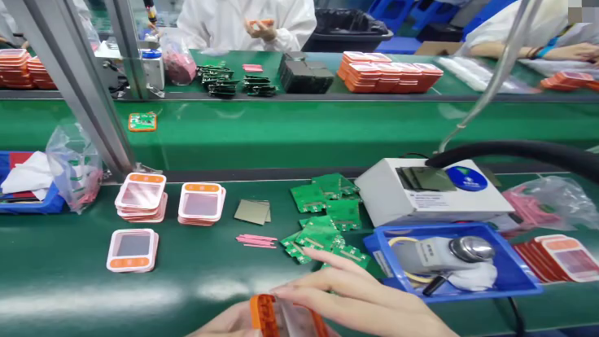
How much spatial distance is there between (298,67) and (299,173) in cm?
43.1

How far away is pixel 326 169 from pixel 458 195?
8.53 inches

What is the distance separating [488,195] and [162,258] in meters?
0.53

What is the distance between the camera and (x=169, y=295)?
321mm

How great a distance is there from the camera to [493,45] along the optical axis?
1248 millimetres

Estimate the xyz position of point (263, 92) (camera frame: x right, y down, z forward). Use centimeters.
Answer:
(-10.1, -27.2, 72.7)

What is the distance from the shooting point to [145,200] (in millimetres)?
340

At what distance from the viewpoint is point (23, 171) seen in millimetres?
317

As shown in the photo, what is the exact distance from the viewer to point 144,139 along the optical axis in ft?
2.51

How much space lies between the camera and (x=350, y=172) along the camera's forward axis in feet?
1.98

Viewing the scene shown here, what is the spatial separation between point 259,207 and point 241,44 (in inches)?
37.92

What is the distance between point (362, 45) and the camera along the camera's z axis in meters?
1.44

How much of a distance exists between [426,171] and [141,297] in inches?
19.90

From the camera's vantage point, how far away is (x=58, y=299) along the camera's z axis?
26.7cm

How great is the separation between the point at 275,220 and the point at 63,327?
36.5 centimetres

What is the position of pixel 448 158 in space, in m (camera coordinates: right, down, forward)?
(0.213, -0.018, 0.483)

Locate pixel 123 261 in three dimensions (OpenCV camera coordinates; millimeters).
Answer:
(-241, 175, 304)

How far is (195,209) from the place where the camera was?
35.7 cm
